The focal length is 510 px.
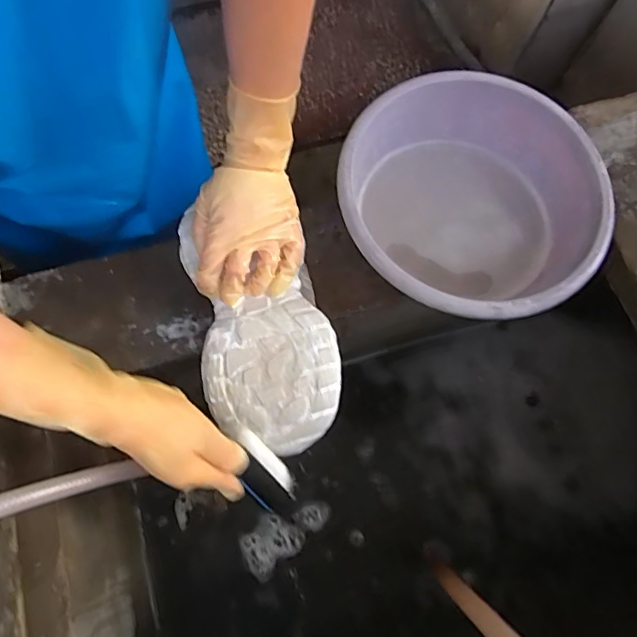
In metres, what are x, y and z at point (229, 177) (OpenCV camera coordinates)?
(-0.084, -0.132, 0.454)

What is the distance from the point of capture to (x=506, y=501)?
2.598ft

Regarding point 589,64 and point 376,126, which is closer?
point 376,126

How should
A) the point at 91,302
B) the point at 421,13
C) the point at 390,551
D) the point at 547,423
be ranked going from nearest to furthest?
1. the point at 91,302
2. the point at 390,551
3. the point at 547,423
4. the point at 421,13

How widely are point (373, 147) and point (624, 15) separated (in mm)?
993

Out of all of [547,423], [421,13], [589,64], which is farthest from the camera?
[421,13]

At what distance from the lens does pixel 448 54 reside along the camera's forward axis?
147.5 centimetres

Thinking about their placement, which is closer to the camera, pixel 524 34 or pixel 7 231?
pixel 7 231

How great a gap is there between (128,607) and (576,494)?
632 mm

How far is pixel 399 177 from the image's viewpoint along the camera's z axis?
1.910 feet

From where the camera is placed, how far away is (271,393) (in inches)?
18.91

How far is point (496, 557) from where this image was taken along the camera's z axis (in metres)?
0.756

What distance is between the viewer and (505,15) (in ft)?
4.406

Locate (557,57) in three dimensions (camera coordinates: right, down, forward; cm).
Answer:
(59.0, -65.7, 126.5)

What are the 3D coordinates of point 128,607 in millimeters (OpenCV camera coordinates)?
(-225, 335, 605)

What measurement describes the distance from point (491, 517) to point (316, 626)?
0.946 feet

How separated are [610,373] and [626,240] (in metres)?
0.360

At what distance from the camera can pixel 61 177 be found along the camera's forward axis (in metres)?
0.465

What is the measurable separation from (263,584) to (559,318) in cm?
61.0

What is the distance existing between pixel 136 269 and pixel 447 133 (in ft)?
1.299

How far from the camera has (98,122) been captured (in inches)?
14.95

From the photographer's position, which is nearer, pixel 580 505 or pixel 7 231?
pixel 7 231

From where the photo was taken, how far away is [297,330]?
483 millimetres
